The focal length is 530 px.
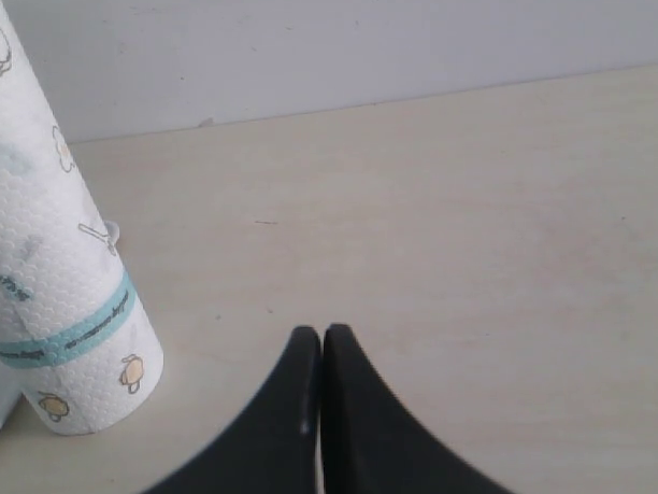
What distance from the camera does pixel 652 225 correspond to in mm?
408

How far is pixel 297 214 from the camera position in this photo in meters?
0.499

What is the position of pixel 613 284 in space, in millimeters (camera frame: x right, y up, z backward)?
(193, -25, -367)

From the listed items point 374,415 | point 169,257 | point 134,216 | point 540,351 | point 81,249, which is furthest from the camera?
point 134,216

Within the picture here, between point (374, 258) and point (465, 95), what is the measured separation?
32.9cm

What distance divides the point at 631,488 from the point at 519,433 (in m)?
0.055

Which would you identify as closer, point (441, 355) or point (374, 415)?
point (374, 415)

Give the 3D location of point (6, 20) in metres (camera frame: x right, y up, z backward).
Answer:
(-0.151, 0.106, -0.245)

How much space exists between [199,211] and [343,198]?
0.147m

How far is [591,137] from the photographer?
52.7 centimetres

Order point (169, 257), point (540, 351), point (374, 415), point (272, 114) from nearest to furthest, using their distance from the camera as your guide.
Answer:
point (374, 415) < point (540, 351) < point (169, 257) < point (272, 114)

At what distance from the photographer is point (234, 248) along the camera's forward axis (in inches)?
18.54

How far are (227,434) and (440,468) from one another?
29 mm

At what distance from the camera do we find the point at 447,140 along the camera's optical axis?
56.8cm

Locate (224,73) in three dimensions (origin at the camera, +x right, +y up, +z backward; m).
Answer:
(-0.132, 0.219, -0.661)

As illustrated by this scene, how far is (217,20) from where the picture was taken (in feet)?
2.035

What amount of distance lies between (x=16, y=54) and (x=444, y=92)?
518 millimetres

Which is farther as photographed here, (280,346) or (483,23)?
(483,23)

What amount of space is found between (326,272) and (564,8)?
429mm

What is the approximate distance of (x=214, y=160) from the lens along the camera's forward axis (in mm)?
621

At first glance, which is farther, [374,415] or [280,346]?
[280,346]

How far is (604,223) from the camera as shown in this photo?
41.9 centimetres

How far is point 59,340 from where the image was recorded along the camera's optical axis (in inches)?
11.71
